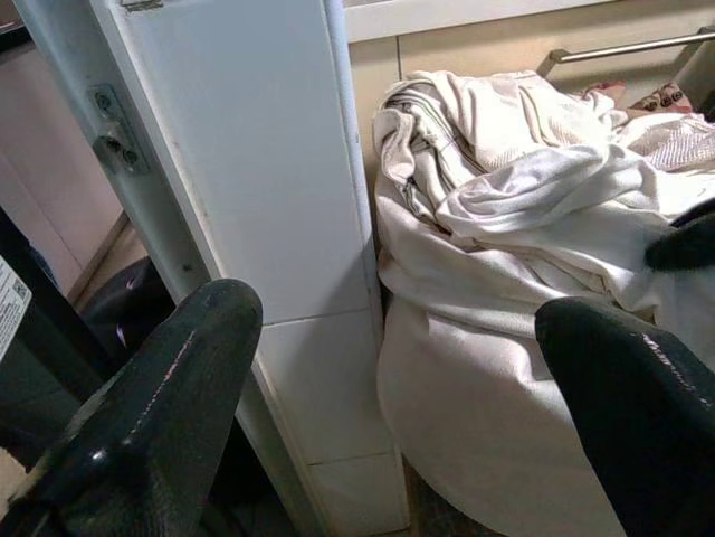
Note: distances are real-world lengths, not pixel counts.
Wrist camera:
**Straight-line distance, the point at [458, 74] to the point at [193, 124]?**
357mm

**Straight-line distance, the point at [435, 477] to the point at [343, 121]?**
321mm

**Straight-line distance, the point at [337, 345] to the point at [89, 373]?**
249mm

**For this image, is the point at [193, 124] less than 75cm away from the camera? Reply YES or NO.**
YES

